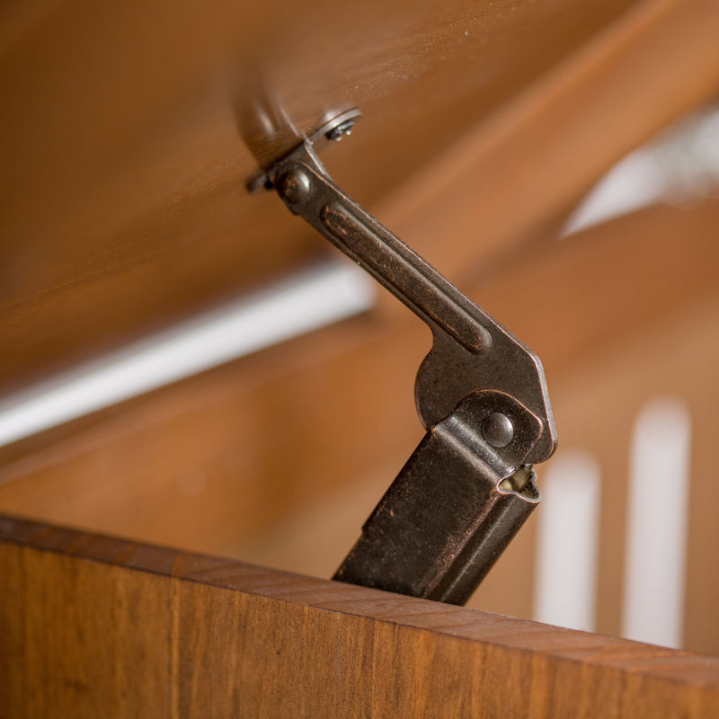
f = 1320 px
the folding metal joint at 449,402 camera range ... 32 cm
